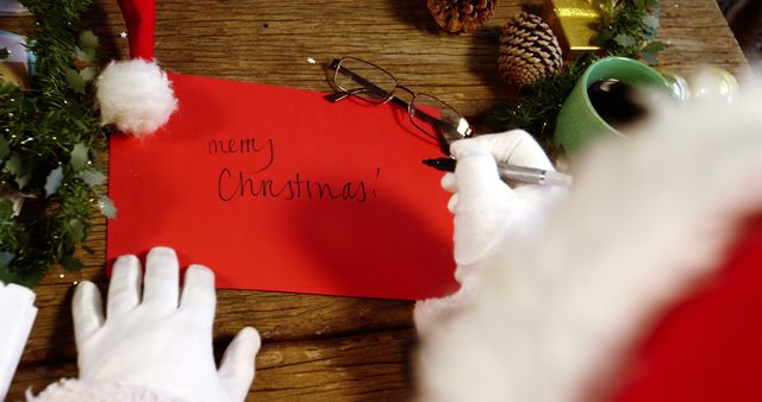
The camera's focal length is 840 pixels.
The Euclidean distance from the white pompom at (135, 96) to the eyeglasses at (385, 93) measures 24.0 centimeters.
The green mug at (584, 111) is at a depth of 71.5 centimeters.
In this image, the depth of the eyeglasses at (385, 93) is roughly 82.2 centimeters.
